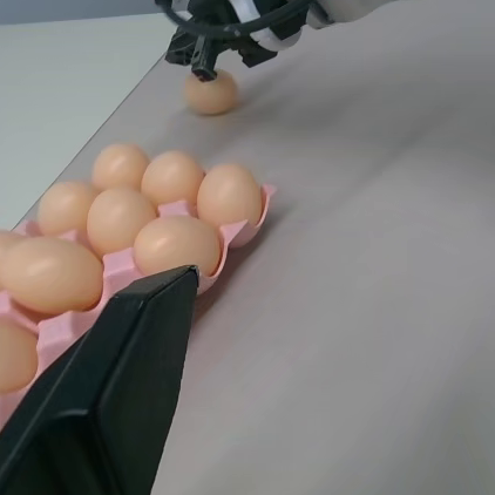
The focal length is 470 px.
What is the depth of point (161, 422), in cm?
7.8
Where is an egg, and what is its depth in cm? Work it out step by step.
Location: (51, 273)
Opposite edges: (1, 275), (101, 275)
Span in pixels = 101 - 1 = 100 px
Actual span ≈ 4.9 cm
Distance from the camera = focal length * actual span / span in pixels = 470 * 4.9 / 100 = 23.0 cm
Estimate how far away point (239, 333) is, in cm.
24.8
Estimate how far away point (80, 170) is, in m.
0.38
